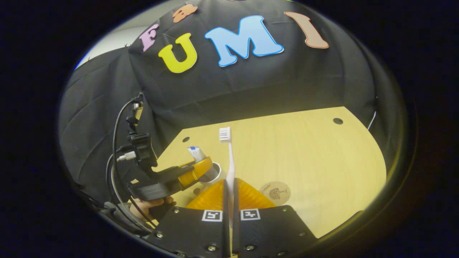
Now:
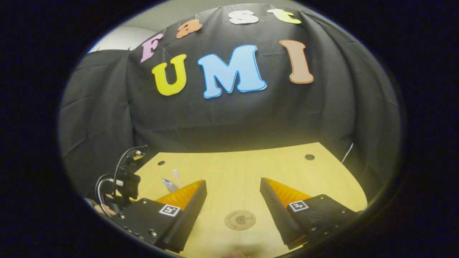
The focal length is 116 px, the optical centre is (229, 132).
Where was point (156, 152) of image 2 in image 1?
[179, 130]
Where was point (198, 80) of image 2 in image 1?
[209, 52]
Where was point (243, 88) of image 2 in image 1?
[259, 52]
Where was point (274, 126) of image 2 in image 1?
[298, 89]
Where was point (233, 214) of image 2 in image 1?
[266, 187]
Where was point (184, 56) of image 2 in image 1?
[188, 34]
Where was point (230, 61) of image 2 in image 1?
[239, 30]
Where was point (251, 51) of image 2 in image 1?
[258, 20]
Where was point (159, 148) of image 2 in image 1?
[182, 125]
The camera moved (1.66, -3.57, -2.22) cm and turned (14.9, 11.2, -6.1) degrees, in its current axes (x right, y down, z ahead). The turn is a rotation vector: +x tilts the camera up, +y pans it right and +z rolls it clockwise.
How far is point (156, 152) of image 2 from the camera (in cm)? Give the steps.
Match in image 1: (179, 130)
Lens distortion: too large to triangulate
Depth by eye ~ 84.6 cm
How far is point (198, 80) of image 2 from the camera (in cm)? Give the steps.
Match in image 1: (209, 52)
Lens distortion: too large to triangulate
Depth by eye ~ 59.6 cm
